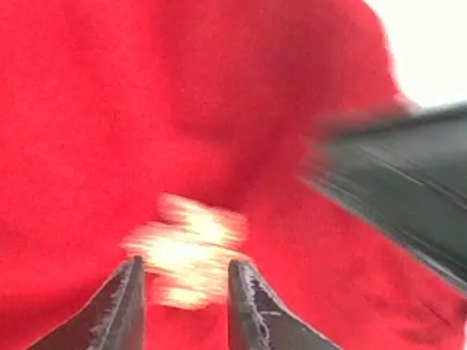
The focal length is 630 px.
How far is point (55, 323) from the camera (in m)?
0.219
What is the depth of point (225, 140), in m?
0.270
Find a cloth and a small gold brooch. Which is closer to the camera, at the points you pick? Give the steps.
Cloth: pixel (63, 26), depth ≈ 22.1 cm
Small gold brooch: pixel (188, 251), depth ≈ 25.1 cm
Comparison: 22.1 < 25.1
Answer: cloth
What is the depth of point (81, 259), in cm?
22.4
